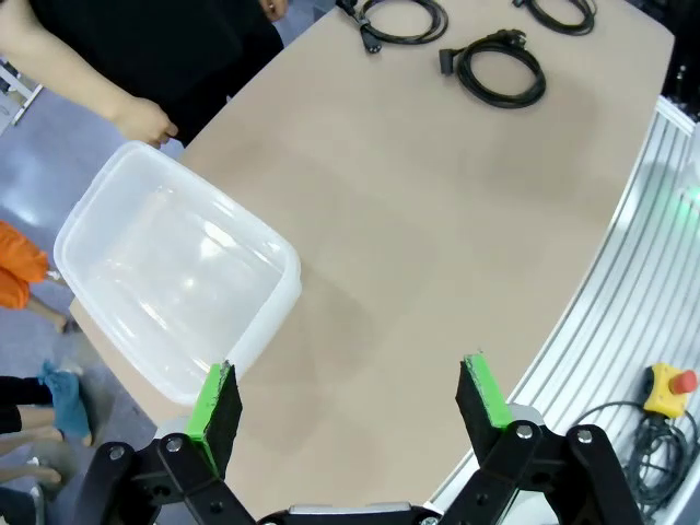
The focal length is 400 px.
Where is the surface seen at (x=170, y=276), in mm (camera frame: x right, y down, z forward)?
(-253, 9, 524)

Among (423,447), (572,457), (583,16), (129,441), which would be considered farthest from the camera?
(129,441)

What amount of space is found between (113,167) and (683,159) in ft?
3.527

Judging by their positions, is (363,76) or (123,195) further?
(363,76)

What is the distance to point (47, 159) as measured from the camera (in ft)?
6.212

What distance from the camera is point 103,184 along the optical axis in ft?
1.550

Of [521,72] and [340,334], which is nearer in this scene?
[340,334]

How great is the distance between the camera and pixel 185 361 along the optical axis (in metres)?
0.477

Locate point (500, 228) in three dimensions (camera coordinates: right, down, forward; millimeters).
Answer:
(198, -54, 491)

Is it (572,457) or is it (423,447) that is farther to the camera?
(423,447)

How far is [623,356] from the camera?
554mm

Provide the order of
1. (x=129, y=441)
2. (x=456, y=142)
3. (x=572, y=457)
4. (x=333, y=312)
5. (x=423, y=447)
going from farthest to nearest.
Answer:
(x=129, y=441)
(x=456, y=142)
(x=333, y=312)
(x=423, y=447)
(x=572, y=457)

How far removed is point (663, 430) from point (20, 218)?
114.95 inches

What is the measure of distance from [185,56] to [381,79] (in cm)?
35.4

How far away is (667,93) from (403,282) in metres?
0.867

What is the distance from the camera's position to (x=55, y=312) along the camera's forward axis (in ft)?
4.693

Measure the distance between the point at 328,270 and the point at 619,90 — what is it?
0.588 metres

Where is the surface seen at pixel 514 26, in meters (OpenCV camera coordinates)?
(0.303, -0.443, 0.583)

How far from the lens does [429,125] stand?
54.4cm

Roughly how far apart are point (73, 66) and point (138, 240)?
30.3 centimetres

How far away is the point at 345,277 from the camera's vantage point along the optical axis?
501 mm

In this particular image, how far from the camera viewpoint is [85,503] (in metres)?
0.066

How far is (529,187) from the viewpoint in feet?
1.643
